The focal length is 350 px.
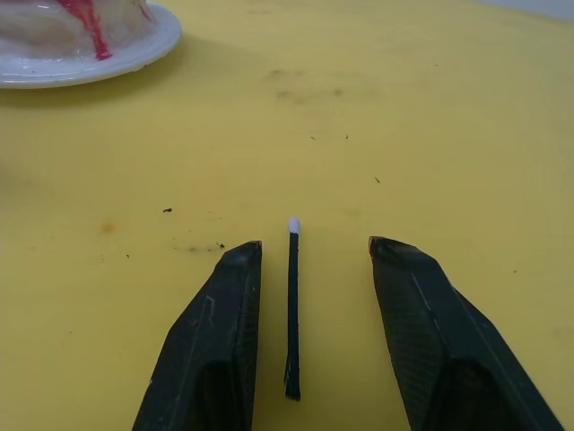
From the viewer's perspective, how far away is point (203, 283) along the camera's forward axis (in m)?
0.096

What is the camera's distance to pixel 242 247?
9.4 cm

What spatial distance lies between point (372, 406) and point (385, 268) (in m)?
0.031

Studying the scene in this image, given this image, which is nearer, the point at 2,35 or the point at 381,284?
the point at 381,284

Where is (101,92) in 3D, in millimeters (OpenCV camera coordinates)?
(-87, -56, 162)

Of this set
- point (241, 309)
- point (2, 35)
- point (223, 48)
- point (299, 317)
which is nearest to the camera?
point (241, 309)

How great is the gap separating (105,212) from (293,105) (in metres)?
0.097

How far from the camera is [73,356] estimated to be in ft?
0.263

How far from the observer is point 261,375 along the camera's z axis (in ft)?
0.264

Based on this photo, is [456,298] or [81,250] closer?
[456,298]

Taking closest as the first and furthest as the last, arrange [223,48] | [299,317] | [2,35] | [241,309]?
[241,309] < [299,317] < [2,35] < [223,48]

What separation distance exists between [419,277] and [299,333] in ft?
0.109

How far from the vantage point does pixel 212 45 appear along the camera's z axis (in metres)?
0.210

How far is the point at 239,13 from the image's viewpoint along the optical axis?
25.4 centimetres

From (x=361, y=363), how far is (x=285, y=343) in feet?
0.062

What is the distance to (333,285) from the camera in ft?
0.324

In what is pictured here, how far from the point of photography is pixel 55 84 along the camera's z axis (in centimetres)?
14.5

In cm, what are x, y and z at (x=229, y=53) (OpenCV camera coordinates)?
(-3.4, -9.3, 20.3)

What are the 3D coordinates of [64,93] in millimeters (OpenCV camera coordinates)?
(-103, -54, 158)

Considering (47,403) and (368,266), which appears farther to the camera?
(368,266)

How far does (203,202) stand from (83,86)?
0.326 ft

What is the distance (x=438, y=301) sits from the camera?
68 millimetres
